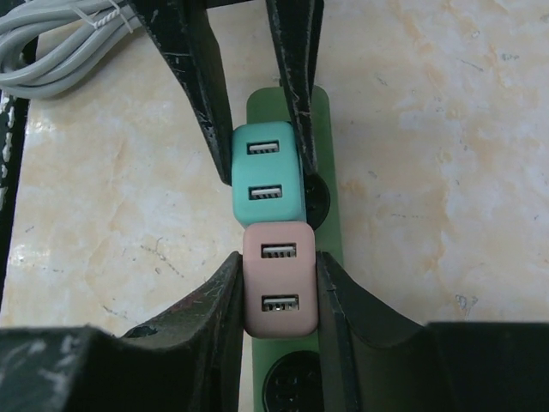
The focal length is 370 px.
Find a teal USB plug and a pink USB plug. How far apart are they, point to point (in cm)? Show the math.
Teal USB plug: pixel (268, 192), depth ≈ 13.8 cm
Pink USB plug: pixel (278, 248), depth ≈ 12.8 cm
Gap in the image plane ≈ 2.0 cm
Depth gap = 13.8 - 12.8 = 1.0 cm
Straight-line distance = √(gap in the image plane² + depth gap²) = √(2.0² + 1.0²) = 2.2 cm
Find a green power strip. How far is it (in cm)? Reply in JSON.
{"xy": [266, 102], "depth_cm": 20.1}
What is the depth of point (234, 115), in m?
0.23
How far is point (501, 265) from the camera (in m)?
0.21
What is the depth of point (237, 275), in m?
0.12
